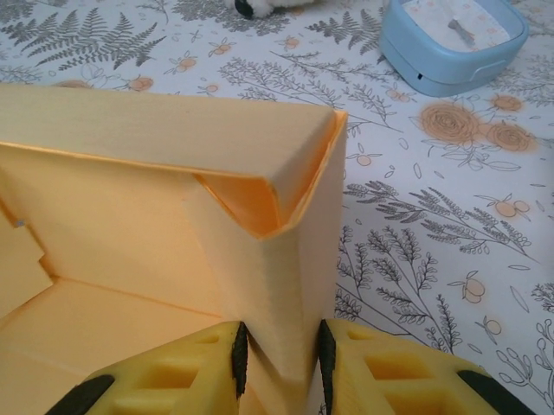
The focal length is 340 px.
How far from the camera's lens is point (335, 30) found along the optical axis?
0.317 metres

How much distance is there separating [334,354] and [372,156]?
6.79 inches

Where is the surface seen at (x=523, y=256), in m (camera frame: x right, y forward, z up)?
(0.135, 0.185, -0.027)

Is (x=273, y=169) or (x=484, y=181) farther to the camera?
(x=484, y=181)

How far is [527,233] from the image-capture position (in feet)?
0.634

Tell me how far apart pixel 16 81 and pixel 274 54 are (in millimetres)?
212

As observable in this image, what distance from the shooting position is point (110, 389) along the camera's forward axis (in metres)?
0.058

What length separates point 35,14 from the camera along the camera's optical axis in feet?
1.085

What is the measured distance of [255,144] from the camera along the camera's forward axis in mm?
75

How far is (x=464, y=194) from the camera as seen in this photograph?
20.9cm

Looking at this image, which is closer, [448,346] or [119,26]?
[448,346]

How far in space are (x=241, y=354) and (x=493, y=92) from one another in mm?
287

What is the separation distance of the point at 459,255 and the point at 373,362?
0.140 m

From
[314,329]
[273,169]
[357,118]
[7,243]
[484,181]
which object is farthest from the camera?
[357,118]

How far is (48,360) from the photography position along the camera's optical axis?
0.150 metres

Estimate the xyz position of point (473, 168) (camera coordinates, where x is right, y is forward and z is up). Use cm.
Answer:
(12.8, 22.1, 2.6)

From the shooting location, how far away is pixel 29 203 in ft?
0.455
